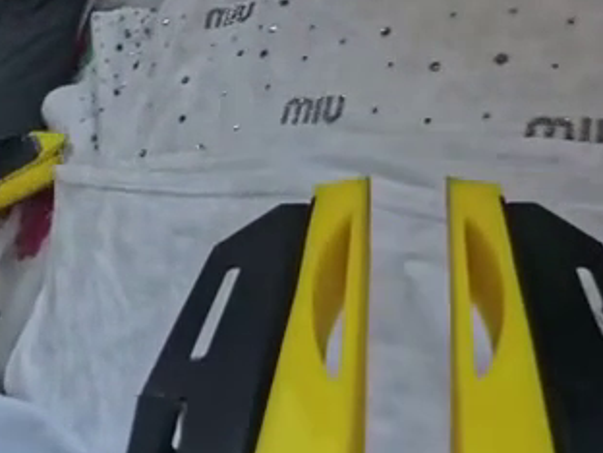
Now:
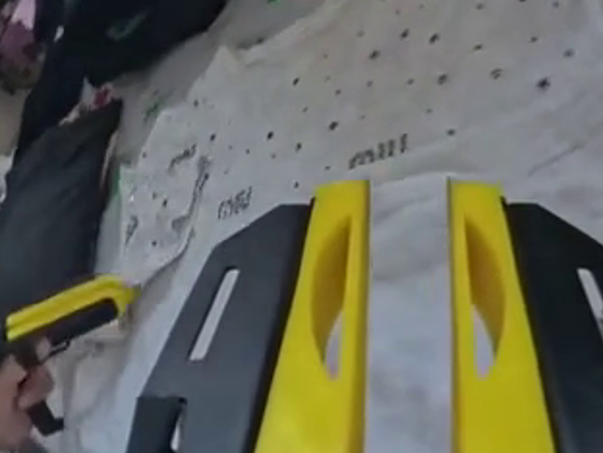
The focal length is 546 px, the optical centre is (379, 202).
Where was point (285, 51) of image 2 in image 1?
out of view
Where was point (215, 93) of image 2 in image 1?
out of view
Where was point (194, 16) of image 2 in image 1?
out of view
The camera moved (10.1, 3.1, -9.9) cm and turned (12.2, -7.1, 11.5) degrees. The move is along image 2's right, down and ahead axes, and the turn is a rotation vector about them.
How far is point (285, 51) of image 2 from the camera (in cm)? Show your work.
Same point in image 1: out of view, so can't triangulate
Depth: about 49.9 cm
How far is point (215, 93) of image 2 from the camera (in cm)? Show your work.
Same point in image 1: out of view, so can't triangulate
Depth: about 56.7 cm
